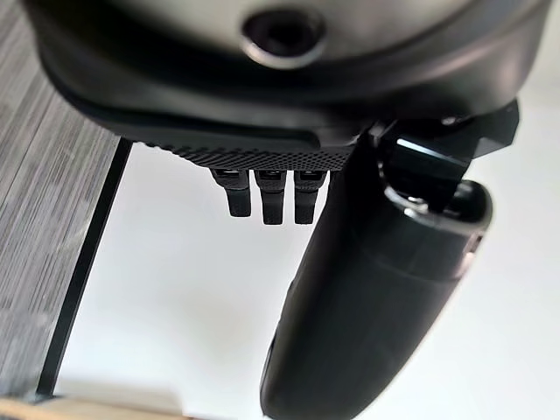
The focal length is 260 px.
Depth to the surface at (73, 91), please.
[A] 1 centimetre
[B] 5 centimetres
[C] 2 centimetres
[B] 5 centimetres
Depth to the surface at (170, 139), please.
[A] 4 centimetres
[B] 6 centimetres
[B] 6 centimetres
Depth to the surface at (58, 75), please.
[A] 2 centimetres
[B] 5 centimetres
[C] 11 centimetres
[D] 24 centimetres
[B] 5 centimetres
